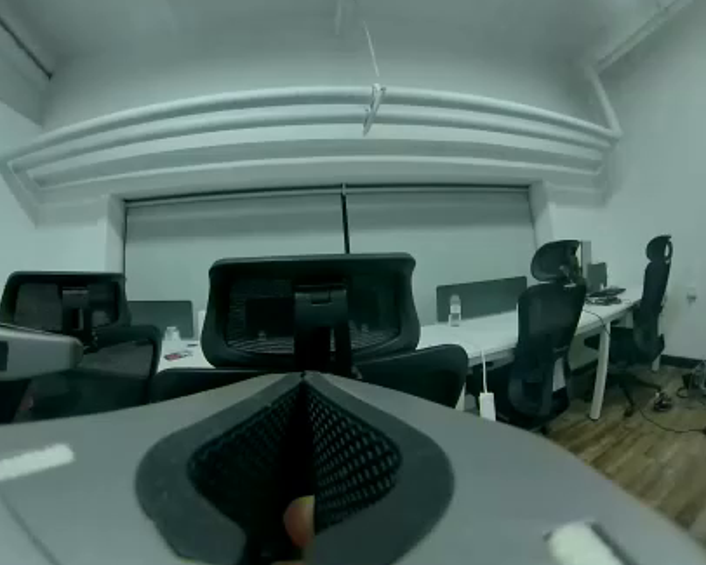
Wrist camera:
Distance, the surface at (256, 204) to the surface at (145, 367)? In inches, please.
55.0 inches or so.
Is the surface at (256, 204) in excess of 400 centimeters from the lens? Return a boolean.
false
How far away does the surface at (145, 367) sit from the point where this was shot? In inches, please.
The depth is 23.7 inches.
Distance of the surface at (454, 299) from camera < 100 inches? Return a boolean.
true
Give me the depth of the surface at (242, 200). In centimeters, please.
Approximately 170.9 centimeters.
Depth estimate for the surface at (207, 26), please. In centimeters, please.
Close to 131.1 centimeters.
